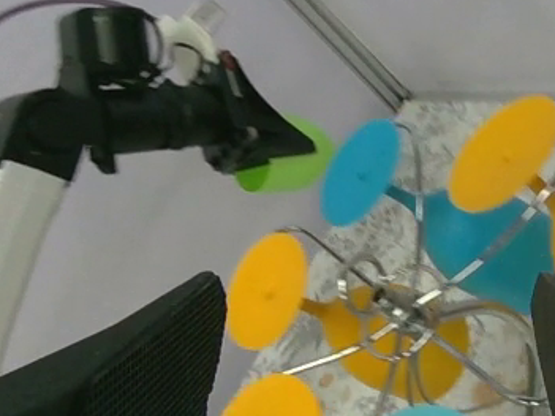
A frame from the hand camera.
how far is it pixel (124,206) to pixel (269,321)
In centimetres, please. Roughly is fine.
52 cm

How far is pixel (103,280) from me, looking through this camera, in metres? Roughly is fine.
0.90 m

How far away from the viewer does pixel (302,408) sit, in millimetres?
362 mm

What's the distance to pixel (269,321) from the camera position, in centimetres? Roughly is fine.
42 cm

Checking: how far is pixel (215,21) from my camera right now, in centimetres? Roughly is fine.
67 cm

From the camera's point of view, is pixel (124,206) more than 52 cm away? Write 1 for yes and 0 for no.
1

